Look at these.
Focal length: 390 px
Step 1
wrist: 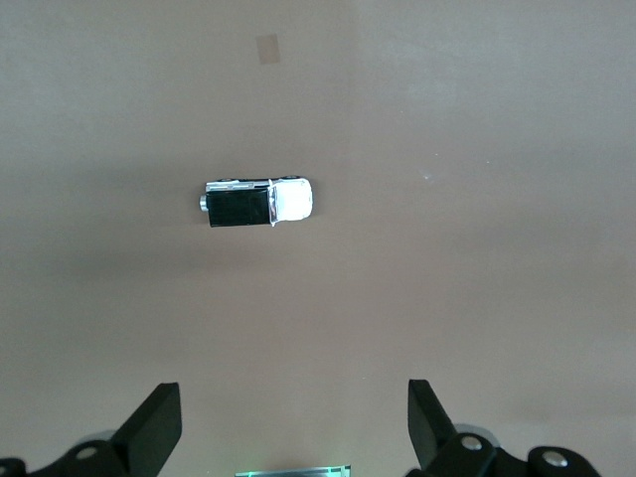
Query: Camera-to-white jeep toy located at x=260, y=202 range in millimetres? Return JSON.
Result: {"result_mm": 450}
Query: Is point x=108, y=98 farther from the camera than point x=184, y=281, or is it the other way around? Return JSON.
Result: {"result": "point x=184, y=281"}
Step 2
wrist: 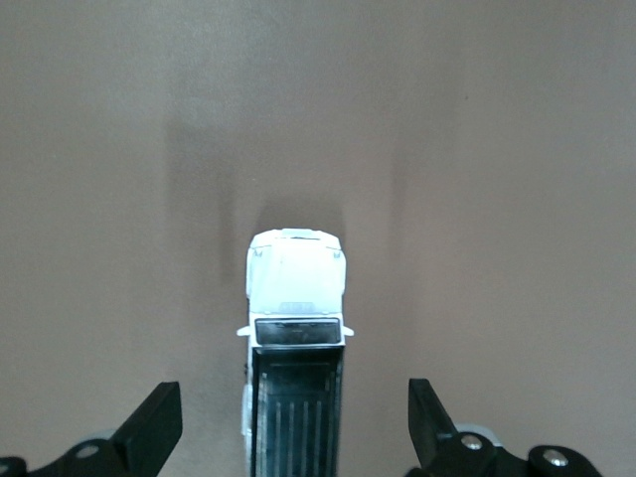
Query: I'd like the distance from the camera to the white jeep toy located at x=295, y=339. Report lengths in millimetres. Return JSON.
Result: {"result_mm": 176}
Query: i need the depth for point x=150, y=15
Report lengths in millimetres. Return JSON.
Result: {"result_mm": 194}
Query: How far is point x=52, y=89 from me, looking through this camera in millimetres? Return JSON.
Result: {"result_mm": 192}
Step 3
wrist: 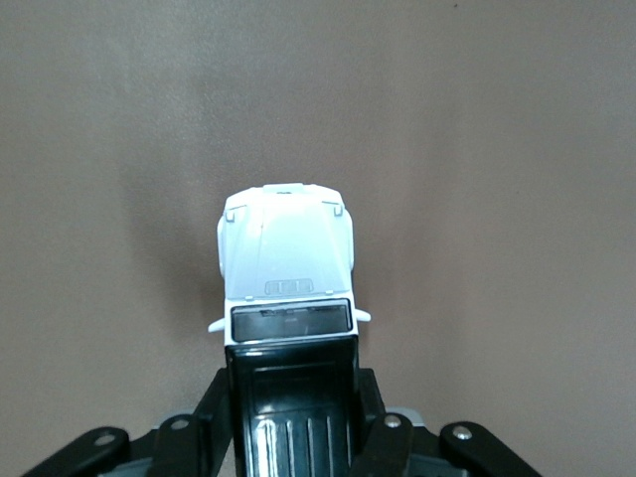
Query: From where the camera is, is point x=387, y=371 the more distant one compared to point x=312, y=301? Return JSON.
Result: {"result": true}
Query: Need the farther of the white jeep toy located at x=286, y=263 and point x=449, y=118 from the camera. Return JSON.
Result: {"result": "point x=449, y=118"}
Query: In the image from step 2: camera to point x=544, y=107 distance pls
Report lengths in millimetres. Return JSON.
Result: {"result_mm": 232}
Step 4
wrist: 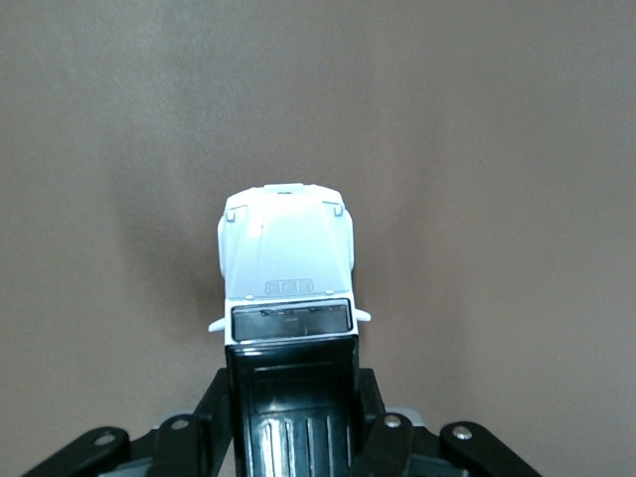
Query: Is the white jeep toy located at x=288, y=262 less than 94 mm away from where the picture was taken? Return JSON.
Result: {"result": false}
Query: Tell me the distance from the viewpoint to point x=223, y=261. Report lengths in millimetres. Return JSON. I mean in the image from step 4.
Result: {"result_mm": 142}
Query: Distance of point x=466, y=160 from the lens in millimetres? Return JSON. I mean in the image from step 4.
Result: {"result_mm": 179}
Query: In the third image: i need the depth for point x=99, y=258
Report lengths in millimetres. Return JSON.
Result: {"result_mm": 160}
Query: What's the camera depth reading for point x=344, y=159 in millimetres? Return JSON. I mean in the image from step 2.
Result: {"result_mm": 218}
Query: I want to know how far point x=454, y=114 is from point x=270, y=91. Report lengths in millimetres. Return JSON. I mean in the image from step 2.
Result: {"result_mm": 107}
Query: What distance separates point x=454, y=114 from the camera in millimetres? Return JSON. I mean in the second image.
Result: {"result_mm": 224}
